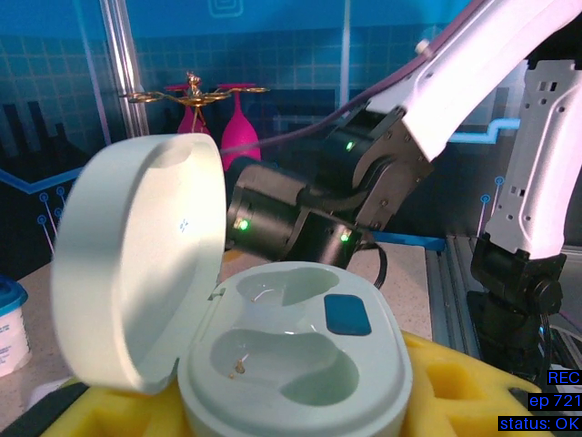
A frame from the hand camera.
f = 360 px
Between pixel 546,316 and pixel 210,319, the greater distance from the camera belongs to pixel 546,316.
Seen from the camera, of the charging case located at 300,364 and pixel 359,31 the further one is pixel 359,31.
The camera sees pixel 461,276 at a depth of 60.3 cm.
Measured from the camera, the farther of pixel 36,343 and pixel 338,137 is pixel 36,343.
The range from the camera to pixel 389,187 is 25.5 cm.
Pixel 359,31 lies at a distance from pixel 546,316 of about 55.0 cm.
